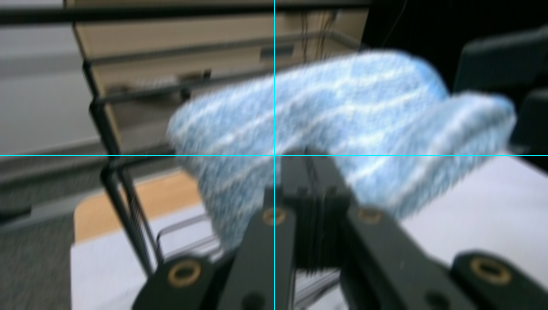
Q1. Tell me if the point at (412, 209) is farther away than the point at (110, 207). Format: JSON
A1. {"value": false}

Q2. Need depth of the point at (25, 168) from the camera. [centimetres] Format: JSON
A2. {"value_cm": 120.8}

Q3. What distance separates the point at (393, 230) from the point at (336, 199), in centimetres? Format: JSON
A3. {"value_cm": 1.6}

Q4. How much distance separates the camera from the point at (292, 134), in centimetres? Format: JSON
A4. {"value_cm": 10.3}

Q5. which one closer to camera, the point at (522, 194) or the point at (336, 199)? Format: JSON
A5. {"value": "point at (336, 199)"}

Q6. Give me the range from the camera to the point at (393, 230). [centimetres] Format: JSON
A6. {"value_cm": 6.0}

